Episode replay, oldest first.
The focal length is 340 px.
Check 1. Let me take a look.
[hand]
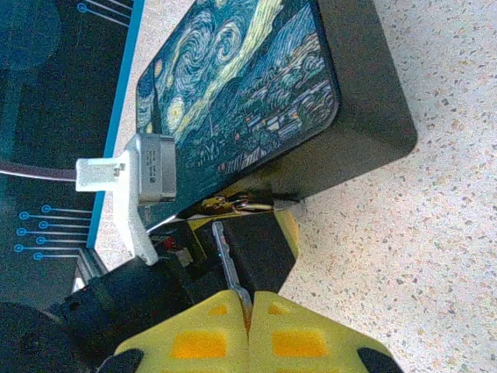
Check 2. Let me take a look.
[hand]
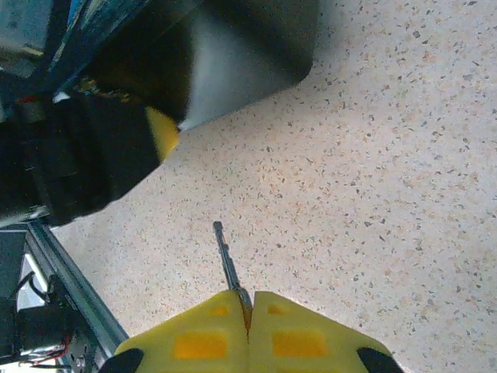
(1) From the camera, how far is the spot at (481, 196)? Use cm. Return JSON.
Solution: {"estimate_cm": 16.9}
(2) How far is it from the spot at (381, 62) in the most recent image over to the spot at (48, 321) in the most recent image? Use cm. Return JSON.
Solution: {"estimate_cm": 53.6}
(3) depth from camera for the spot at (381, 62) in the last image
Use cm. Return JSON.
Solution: {"estimate_cm": 21.0}
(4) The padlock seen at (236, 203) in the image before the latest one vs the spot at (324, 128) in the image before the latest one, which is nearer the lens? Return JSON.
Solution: {"estimate": "spot at (324, 128) in the image before the latest one"}
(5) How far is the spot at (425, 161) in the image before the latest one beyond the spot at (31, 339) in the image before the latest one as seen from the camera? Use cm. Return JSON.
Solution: {"estimate_cm": 9.2}
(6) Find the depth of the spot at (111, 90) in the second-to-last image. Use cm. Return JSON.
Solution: {"estimate_cm": 76.1}
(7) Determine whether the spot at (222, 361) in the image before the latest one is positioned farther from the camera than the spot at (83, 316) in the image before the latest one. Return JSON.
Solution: {"estimate": false}
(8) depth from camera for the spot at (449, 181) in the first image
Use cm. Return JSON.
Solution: {"estimate_cm": 20.0}
